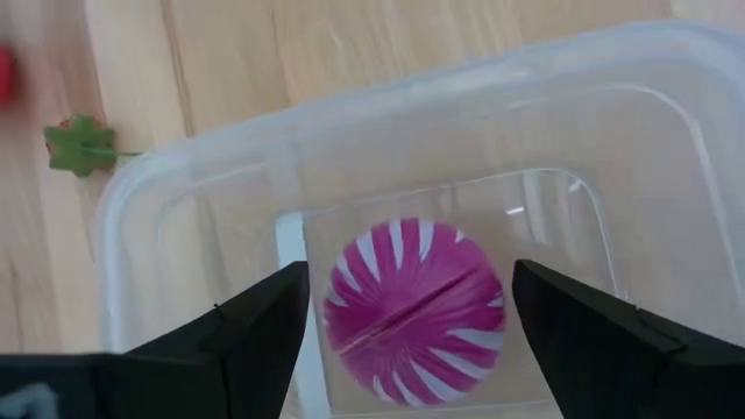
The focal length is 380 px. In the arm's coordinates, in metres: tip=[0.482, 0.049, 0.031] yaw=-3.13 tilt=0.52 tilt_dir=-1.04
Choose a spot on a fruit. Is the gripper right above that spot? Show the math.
Fruit: at (413, 307)
Going straight down, the gripper lands at: (410, 276)
Error right in the image: about 0.003 m
Error up in the image: about -0.008 m
Image right, in the arm's axes = (cos(yaw), sin(yaw)) = (cos(-3.13), sin(-3.13)) = (-1.000, -0.012)
Image up, in the arm's axes = (-sin(yaw), cos(yaw)) = (0.012, -1.000)
Move = error right * image right + error up * image up = 0.003 * (-1.000, -0.012) + (-0.008) * (0.012, -1.000) = (-0.003, 0.008) m
New position = tip + move = (0.482, 0.049) + (-0.003, 0.008) = (0.479, 0.057) m
Length of the move = sqrt((-0.003)^2 + 0.008^2) = 0.009 m
Lined up (within 0.02 m)? 0.009 < 0.02, so yes
